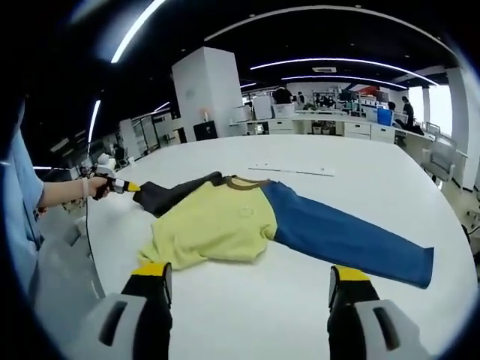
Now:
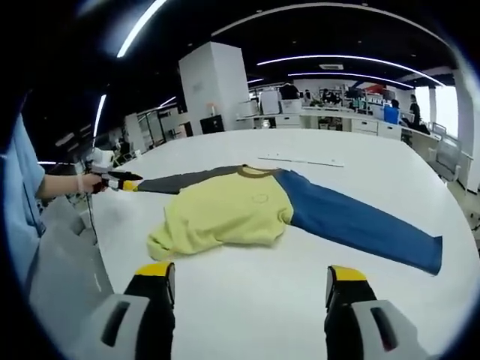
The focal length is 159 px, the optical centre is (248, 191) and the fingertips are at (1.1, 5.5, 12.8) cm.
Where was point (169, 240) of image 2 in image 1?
[157, 255]
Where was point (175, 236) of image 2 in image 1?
[162, 252]
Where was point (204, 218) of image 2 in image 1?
[191, 233]
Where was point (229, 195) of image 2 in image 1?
[216, 208]
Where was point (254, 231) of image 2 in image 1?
[237, 247]
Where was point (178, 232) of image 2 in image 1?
[165, 248]
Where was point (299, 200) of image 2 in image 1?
[284, 214]
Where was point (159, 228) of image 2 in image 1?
[147, 244]
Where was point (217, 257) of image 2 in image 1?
[202, 272]
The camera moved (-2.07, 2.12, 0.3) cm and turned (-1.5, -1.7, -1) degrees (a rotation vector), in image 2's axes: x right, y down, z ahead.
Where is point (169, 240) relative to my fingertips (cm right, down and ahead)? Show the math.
In image 1: (157, 255)
Lens distortion: too large to triangulate
Depth: about 23.3 cm
Right of the camera: about -13.0 cm
Down from the camera: about 8.0 cm
From the fingertips = (right, down, depth) - fingertips = (-13.0, 8.0, 23.3) - (1.1, 5.5, 12.8) = (-14.1, 2.5, 10.5) cm
Between the fingers? no
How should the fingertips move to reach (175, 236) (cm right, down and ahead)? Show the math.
In image 1: (162, 252)
Lens distortion: too large to triangulate
Depth: about 23.5 cm
Right of the camera: about -12.1 cm
Down from the camera: about 7.4 cm
From the fingertips = (right, down, depth) - fingertips = (-12.1, 7.4, 23.5) - (1.1, 5.5, 12.8) = (-13.2, 1.9, 10.7) cm
Between the fingers? no
